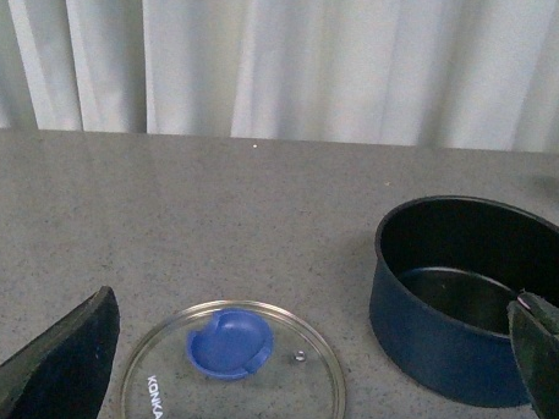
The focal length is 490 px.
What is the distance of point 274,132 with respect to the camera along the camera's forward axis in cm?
74.7

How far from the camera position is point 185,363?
377 millimetres

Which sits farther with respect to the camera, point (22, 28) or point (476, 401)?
point (22, 28)

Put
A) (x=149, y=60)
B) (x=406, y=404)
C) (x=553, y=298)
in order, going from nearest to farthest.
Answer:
(x=406, y=404), (x=553, y=298), (x=149, y=60)

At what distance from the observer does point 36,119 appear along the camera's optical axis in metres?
0.744

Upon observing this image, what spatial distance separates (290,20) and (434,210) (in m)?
0.358

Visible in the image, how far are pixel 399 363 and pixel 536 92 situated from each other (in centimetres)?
50.7

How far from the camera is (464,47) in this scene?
666mm

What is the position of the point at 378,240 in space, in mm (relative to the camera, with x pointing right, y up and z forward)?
(78, -24, 390)

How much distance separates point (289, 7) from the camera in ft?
2.123

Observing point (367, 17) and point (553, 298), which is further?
point (367, 17)

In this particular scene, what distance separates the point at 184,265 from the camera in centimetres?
48.0

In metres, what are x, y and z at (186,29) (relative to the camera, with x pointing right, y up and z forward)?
(-0.127, 0.246, 0.662)

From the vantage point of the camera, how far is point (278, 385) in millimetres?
363

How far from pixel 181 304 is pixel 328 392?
0.152m

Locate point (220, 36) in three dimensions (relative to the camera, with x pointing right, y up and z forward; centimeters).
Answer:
(-8.3, 24.4, 68.2)

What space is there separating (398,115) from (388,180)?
0.125 m

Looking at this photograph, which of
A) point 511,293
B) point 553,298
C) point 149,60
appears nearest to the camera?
point 553,298

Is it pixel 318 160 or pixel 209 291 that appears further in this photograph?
pixel 318 160

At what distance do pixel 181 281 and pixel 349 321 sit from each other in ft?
0.524

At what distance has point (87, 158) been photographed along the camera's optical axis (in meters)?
0.675

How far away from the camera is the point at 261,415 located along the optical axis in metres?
0.340

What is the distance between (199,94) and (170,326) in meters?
0.417
